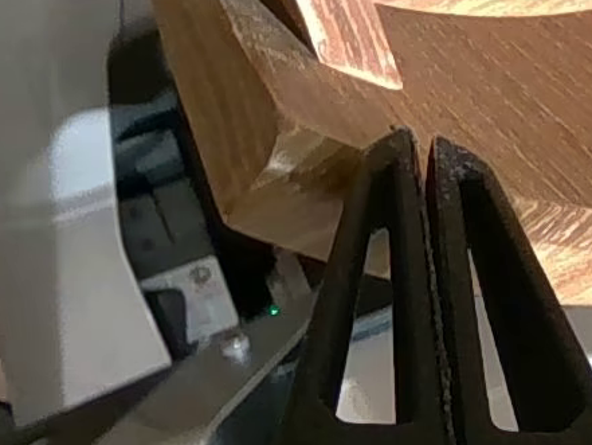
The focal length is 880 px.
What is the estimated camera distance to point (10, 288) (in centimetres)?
55.0

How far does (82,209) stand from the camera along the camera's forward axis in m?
0.52

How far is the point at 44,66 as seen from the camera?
47.3 centimetres

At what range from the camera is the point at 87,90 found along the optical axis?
48.2cm

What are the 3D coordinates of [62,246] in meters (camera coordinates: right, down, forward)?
(-0.139, 0.013, 0.534)

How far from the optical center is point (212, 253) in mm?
620

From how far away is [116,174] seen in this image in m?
0.55

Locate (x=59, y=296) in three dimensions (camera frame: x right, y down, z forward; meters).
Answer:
(-0.145, 0.045, 0.553)

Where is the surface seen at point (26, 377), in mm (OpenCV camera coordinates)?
(-175, 100, 588)

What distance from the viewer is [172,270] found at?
0.61 metres

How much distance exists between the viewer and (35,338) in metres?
0.57

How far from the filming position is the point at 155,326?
574 millimetres
